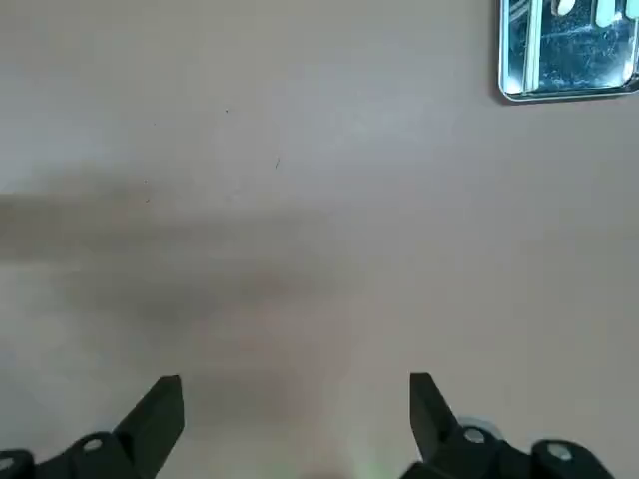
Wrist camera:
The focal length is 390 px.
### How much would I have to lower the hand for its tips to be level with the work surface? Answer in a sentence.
The drop is 417 millimetres.

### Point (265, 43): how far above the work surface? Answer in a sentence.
Its height is 0 millimetres.

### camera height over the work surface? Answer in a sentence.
It's 559 millimetres up.

